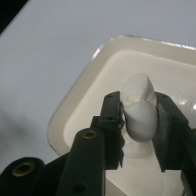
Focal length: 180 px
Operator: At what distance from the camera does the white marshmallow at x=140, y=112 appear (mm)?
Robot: Around 86 mm
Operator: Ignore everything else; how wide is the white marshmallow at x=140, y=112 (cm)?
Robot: Around 1.5 cm
